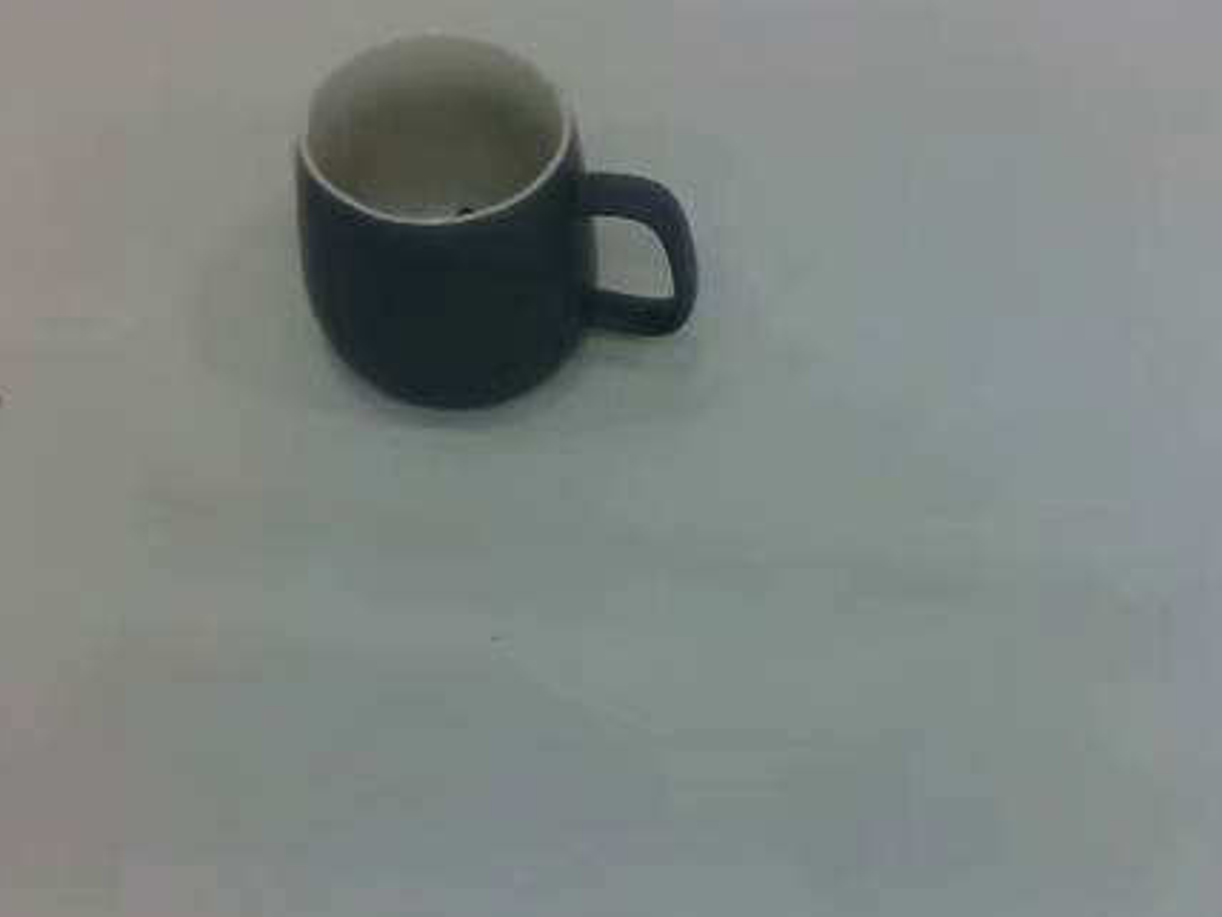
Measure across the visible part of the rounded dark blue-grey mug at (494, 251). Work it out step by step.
True span ≈ 11.2 cm
Edges: (411, 39), (544, 379)
Span in the image = √((544 - 411)² + (379 - 39)²) = 365 px
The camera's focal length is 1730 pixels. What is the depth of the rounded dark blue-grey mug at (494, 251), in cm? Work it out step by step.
Depth = focal length × true span / span in the image = 1730 × 11.2 / 365 = 53.1 cm
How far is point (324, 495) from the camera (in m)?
0.55
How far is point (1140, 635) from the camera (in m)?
0.53
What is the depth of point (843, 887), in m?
0.49
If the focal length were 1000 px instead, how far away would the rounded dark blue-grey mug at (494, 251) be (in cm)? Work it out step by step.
Depth = focal length × true span / span in the image = 1000 × 11.2 / 365 = 30.7 cm
